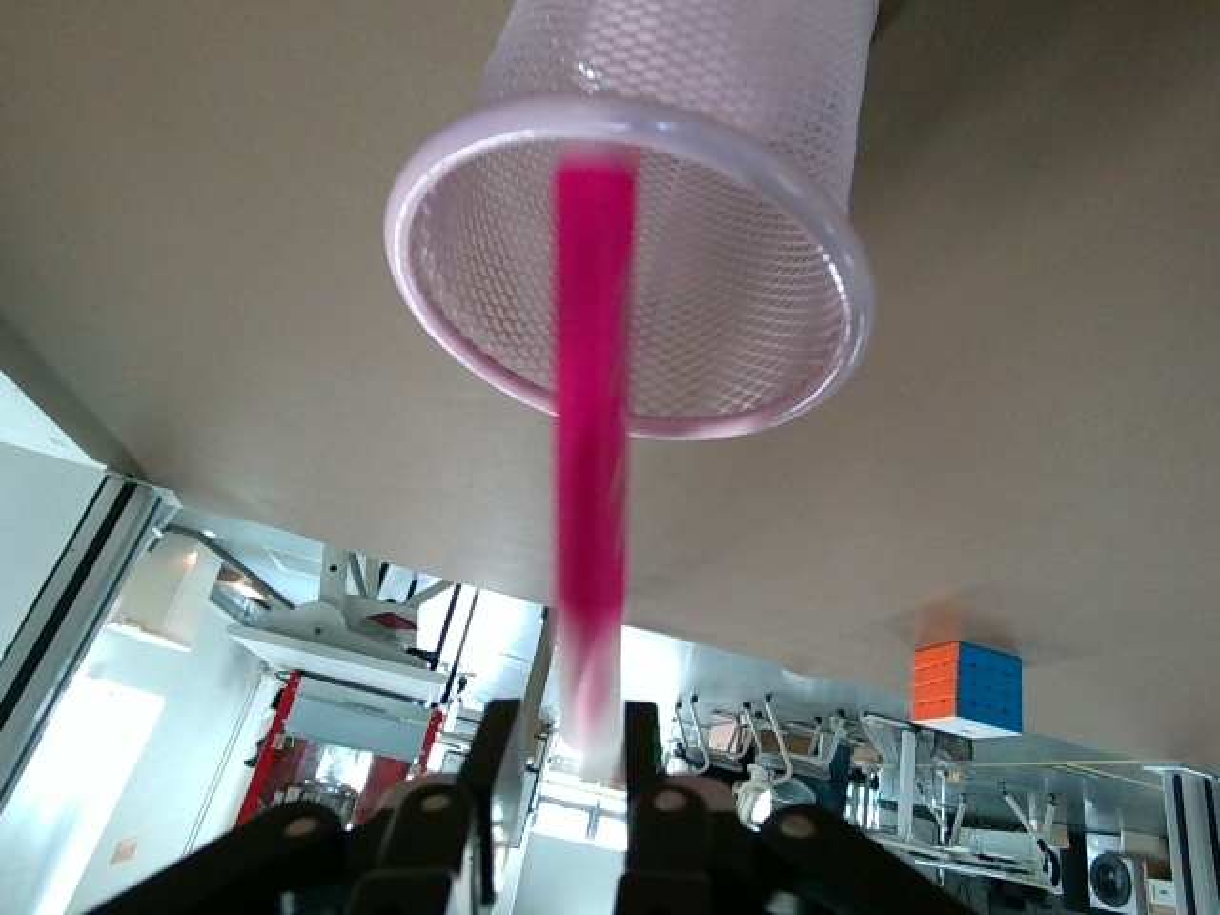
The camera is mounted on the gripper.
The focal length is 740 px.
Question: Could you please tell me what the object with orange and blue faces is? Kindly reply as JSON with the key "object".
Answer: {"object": "puzzle cube"}

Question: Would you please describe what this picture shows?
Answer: An upside-down view from a gripper camera shows black gripper fingers, a bright stick-like item in front of a mesh cup on a plain surface, and a busy room in the background.

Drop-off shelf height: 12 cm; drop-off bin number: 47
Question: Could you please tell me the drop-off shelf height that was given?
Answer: The drop-off shelf height given is 12 cm.

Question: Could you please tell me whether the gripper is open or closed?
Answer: Partly open, around an object.

